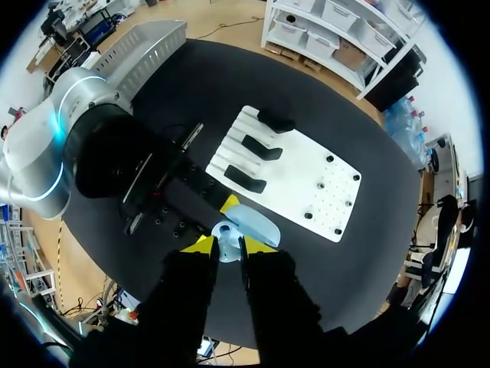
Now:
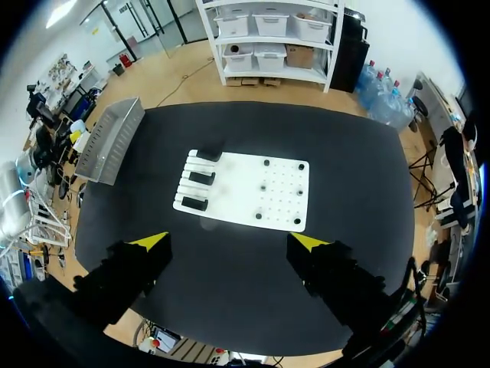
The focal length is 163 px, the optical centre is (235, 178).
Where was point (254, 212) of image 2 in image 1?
[304, 210]
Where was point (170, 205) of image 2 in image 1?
[203, 168]
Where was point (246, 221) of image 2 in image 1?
[293, 216]
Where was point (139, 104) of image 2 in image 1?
[183, 30]
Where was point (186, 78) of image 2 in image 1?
[223, 27]
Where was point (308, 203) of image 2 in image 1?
[350, 216]
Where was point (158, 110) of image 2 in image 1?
[204, 43]
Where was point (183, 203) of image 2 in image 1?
[226, 173]
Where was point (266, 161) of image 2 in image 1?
[330, 157]
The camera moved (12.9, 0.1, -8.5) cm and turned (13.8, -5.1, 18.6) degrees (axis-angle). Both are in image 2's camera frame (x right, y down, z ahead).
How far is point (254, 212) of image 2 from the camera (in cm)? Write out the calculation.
Match in image 1: (304, 210)
Lens distortion: too large to triangulate
Estimated depth ~ 32.7 cm
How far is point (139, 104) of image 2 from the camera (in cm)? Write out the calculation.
Match in image 1: (183, 30)
Lens distortion: too large to triangulate
Estimated depth ~ 47.9 cm
